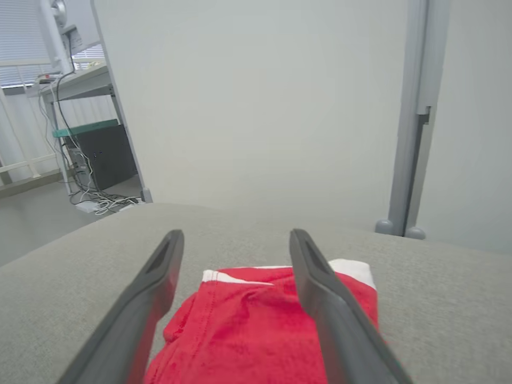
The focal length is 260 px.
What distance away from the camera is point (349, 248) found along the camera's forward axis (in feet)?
1.145

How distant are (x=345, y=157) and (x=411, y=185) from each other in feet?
0.524

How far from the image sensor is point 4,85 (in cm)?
217.2

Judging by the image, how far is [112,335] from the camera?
0.055 meters

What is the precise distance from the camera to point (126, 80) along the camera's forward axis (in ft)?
3.169

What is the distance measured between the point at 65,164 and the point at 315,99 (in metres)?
1.971

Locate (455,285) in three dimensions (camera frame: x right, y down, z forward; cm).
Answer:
(20.1, 9.5, 27.1)

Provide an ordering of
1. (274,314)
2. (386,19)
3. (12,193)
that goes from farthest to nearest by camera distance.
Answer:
(12,193)
(386,19)
(274,314)

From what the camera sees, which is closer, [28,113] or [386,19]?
[386,19]

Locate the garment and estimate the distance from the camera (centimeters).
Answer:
(243, 330), 18.1 centimeters

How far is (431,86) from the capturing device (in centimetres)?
54.1

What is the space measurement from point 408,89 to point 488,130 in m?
0.162

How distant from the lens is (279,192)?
0.815 metres

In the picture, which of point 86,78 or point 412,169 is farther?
point 86,78

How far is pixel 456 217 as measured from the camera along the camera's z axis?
0.588 metres

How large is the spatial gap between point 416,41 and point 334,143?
0.803 ft

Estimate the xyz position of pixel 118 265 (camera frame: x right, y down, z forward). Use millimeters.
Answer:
(-194, 104, 347)

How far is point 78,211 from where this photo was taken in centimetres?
180.4
